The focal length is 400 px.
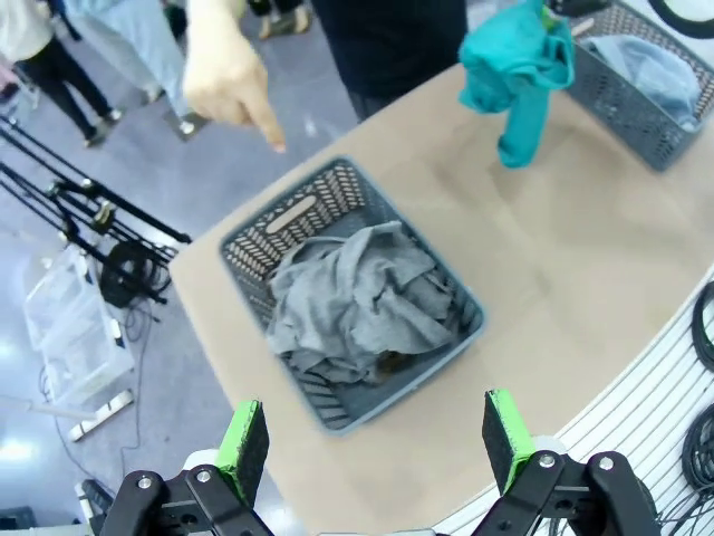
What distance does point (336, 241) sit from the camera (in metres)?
0.497

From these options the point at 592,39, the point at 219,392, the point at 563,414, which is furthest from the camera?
the point at 219,392

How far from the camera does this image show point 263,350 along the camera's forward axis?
59.4cm

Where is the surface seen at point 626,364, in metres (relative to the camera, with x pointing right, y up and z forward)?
(0.376, -0.131, 0.465)

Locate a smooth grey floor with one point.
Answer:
(134, 197)

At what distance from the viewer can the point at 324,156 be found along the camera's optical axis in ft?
2.270

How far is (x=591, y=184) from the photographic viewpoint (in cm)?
56.4

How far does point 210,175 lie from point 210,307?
1446mm

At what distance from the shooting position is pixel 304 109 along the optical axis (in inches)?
74.58

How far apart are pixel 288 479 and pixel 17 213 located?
3.241 metres

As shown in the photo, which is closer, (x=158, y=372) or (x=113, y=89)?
(x=158, y=372)

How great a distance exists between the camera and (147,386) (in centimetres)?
159.2

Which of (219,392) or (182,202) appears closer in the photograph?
(219,392)

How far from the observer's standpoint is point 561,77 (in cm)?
35.3

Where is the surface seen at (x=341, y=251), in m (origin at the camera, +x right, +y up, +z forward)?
(-0.015, 0.020, 0.428)

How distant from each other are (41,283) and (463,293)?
2.318 meters

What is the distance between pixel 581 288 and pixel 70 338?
2.202 metres

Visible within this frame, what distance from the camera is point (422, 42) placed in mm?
719
